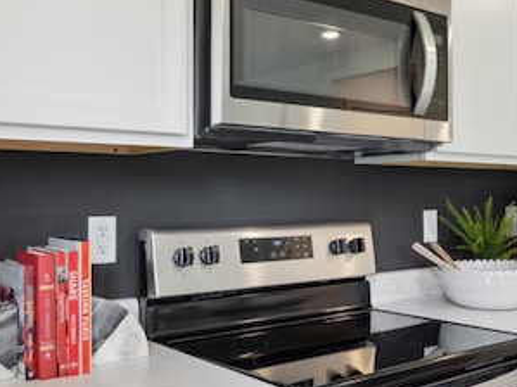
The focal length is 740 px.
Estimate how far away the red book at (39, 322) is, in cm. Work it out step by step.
Edges: (34, 248), (48, 379)
Actual size ≈ 25.9 cm
Size in pixels = sqrt((48 - 34)^2 + (379 - 248)^2) = 132 px
Depth = focal length * actual size / size in pixels = 740 * 25.9 / 132 = 145.2 cm
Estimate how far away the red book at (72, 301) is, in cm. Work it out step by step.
Edges: (67, 239), (79, 374)
Actual size ≈ 27.2 cm
Size in pixels = sqrt((79 - 67)^2 + (374 - 239)^2) = 136 px
Depth = focal length * actual size / size in pixels = 740 * 27.2 / 136 = 148.0 cm
